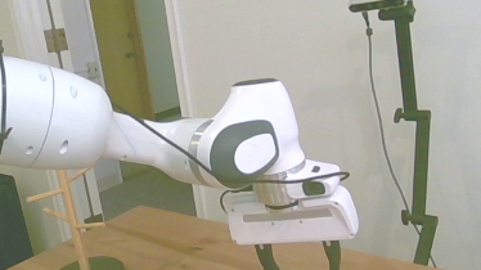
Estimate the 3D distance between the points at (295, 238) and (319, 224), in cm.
4.7
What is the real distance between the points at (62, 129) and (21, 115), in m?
0.04
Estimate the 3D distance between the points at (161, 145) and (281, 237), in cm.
23.1
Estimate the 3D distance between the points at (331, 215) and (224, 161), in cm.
19.8
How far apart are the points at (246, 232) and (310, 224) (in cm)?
10.5
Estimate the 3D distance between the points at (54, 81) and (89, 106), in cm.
4.1
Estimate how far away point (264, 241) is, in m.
0.79
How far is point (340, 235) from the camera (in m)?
0.73
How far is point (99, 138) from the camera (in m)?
0.52
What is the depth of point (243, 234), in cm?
79.7
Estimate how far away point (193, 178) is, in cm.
68.6
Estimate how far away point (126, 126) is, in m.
0.67
